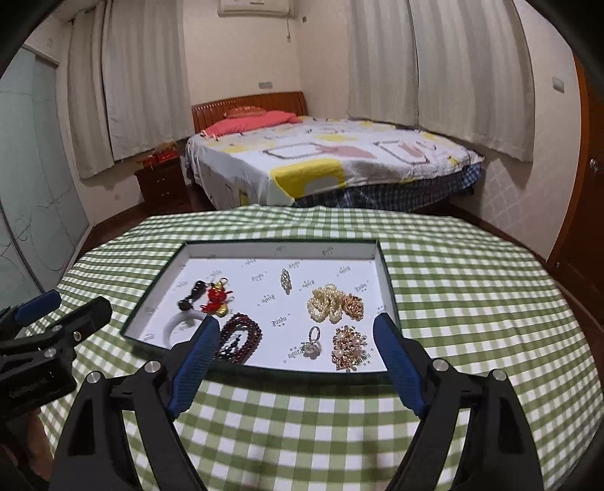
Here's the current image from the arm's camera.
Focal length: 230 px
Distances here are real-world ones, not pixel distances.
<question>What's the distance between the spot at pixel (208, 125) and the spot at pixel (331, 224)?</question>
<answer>89.7 inches</answer>
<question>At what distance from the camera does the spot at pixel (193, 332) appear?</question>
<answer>10.5 inches</answer>
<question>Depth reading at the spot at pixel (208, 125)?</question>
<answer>80.4 inches</answer>
